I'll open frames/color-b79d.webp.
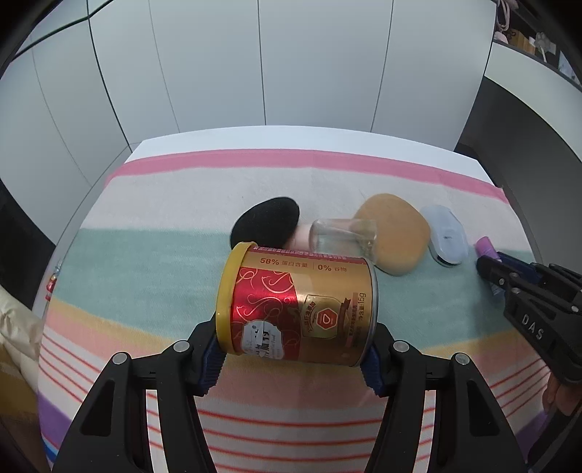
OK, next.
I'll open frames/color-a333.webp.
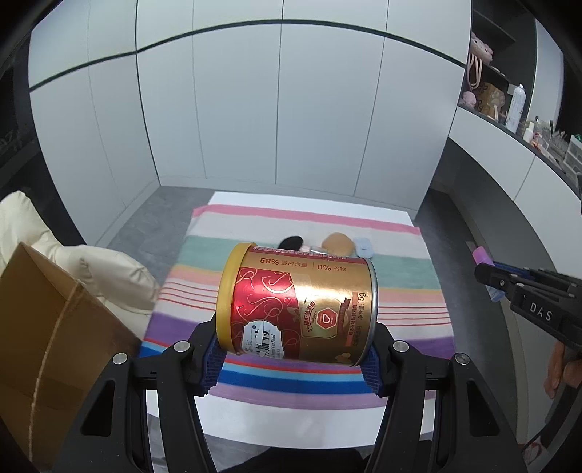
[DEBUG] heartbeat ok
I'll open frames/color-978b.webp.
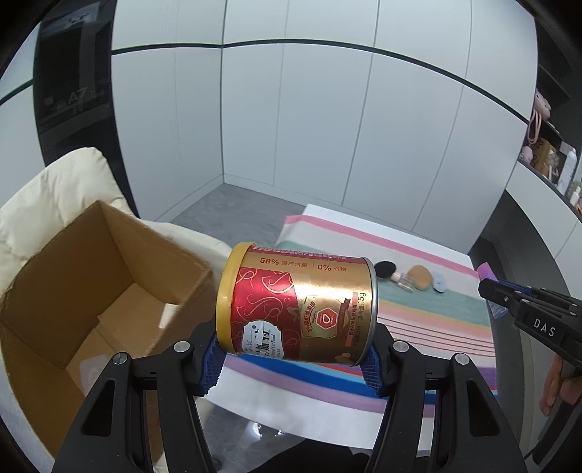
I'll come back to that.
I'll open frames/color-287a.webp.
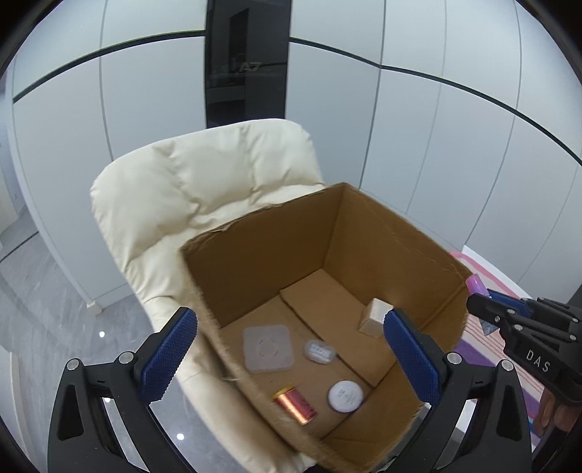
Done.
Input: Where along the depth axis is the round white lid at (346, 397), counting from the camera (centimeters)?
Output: 28.3 cm
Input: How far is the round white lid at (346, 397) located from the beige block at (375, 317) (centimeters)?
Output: 14.9 cm
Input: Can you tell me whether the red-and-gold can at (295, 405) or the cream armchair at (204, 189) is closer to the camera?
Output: the red-and-gold can
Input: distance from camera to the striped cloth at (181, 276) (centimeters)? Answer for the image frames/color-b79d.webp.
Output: 14.5 cm
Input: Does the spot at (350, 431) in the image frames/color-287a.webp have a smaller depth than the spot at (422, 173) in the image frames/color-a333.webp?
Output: yes
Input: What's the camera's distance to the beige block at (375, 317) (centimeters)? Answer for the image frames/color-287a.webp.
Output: 36.1 cm
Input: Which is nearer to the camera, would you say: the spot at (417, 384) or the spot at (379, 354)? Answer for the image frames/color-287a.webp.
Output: the spot at (417, 384)
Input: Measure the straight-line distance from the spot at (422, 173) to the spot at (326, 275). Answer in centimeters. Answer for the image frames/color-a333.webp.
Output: 128.5 cm
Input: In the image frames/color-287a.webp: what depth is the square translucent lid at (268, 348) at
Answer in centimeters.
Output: 33.3 cm
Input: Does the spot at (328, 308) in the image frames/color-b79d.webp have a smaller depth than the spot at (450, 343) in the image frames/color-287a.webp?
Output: yes
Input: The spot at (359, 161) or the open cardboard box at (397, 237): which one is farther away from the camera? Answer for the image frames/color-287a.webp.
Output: the spot at (359, 161)
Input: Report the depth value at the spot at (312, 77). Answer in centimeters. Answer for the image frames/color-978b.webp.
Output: 91.5 cm
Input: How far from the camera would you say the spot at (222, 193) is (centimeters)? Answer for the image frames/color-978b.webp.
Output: 149.8 cm
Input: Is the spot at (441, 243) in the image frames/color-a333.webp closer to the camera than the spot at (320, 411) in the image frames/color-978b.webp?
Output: no
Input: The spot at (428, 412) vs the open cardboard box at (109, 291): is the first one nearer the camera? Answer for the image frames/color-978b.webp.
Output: yes
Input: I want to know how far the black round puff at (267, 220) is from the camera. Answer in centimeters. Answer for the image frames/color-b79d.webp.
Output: 13.5 cm
